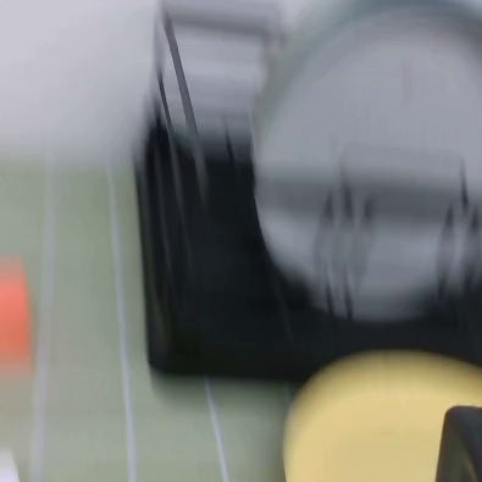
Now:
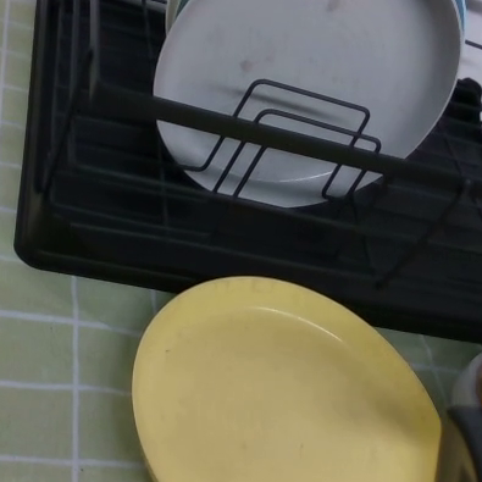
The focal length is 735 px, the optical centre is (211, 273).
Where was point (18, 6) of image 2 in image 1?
[117, 168]
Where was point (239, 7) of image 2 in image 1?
[319, 105]
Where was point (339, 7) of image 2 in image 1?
[414, 83]
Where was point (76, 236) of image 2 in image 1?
[205, 343]
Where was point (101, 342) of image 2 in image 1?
[249, 444]
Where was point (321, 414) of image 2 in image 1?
out of view
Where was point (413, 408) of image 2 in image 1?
out of view
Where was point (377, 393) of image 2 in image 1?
out of view
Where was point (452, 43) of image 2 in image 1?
out of view
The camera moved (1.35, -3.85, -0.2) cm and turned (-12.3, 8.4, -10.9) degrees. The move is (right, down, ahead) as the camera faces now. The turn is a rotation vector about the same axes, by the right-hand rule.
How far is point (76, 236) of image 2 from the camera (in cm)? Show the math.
Same point in image 1: (205, 343)
Lens distortion: small
Without the rotation = (205, 343) rotated by (12.3, -8.4, 10.9) degrees = (98, 172)
Parallax in y = 172 - 236 = -64 px
Pixels from centre = 172 - 273 = -101 px
Depth = (focal length · move down - pixels from centre · move ahead) / parallax = (735 · (-3.85) - (-101) · (-0.2)) / (-64) = (-2829.75 - 20.2) / (-64) = -2849.95 / (-64) = 44.5 cm
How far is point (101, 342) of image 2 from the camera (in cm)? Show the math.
Same point in image 1: (249, 444)
Lens distortion: small
Without the rotation = (249, 444) rotated by (12.3, -8.4, 10.9) degrees = (124, 278)
Parallax in y = 278 - 342 = -64 px
Pixels from centre = 278 - 273 = 5 px
Depth = (focal length · move down - pixels from centre · move ahead) / parallax = (735 · (-3.85) - 5 · (-0.2)) / (-64) = (-2829.75 - (-1)) / (-64) = -2828.75 / (-64) = 44.2 cm
